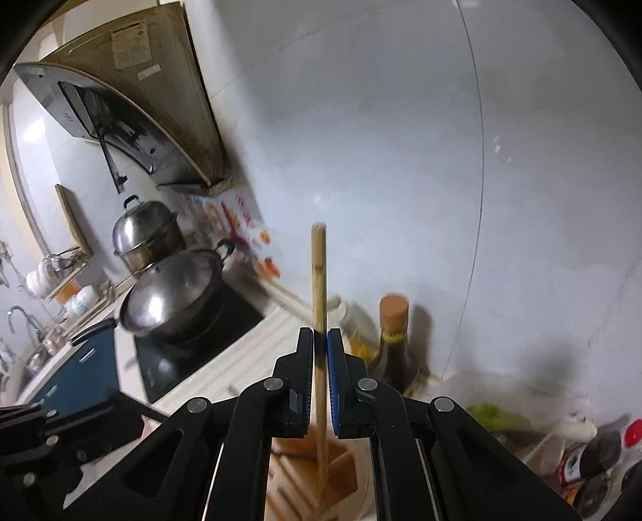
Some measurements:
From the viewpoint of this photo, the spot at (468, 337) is 25.7 centimeters away.
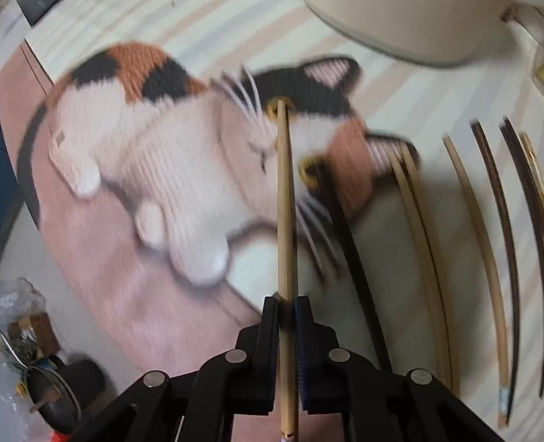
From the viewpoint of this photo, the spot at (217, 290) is 12.7 centimeters away.
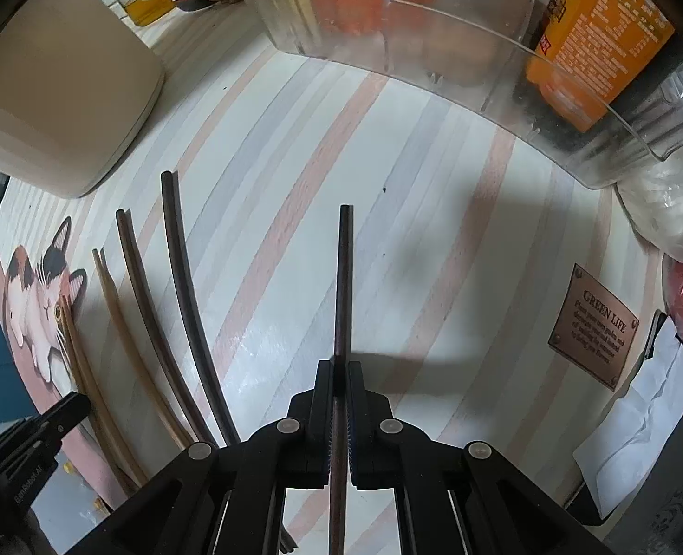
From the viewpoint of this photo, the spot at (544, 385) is 11.5 centimeters away.
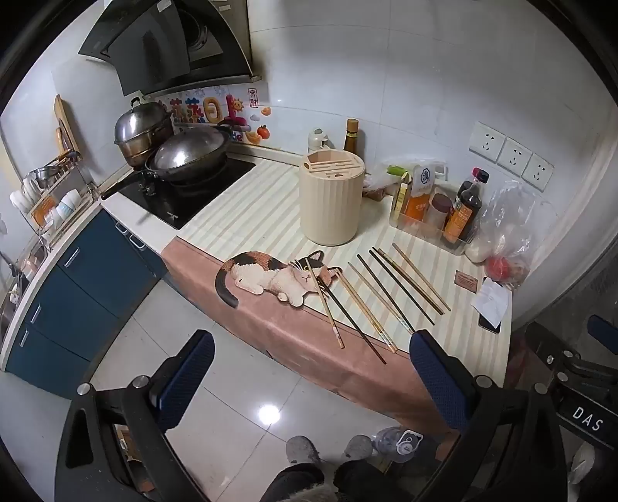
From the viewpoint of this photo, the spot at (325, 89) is 56.5 centimeters away.
